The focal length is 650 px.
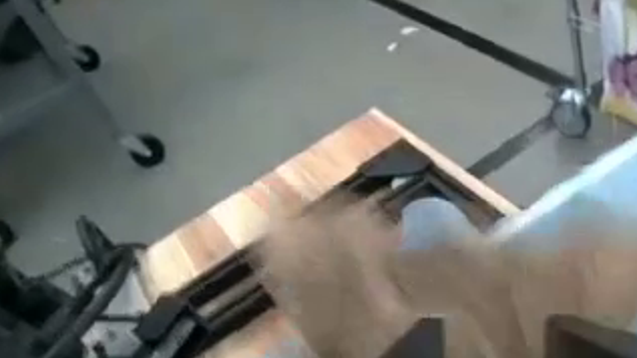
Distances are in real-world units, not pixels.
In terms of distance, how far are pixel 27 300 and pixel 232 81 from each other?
2381 millimetres

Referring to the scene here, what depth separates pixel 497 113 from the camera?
2.051 meters

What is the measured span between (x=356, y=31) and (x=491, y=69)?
0.735 m

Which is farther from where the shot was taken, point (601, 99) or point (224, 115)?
point (224, 115)

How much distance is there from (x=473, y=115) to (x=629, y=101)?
26.70 inches

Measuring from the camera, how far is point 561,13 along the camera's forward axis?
2367 mm

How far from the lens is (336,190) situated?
68.1 centimetres

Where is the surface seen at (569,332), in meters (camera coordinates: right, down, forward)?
(0.036, 0.022, 0.089)

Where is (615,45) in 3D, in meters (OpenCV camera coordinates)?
(0.672, -0.305, 1.406)

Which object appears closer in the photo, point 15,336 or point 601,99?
point 15,336

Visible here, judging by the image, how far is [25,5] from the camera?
7.229 ft

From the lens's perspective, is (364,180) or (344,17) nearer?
(364,180)

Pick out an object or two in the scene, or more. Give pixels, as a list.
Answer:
- brown paper wad [471,336]

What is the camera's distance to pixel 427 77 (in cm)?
235.4

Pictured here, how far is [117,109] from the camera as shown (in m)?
2.953

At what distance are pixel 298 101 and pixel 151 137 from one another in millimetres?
551

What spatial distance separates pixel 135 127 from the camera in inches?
109.30

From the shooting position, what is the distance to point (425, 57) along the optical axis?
2453mm
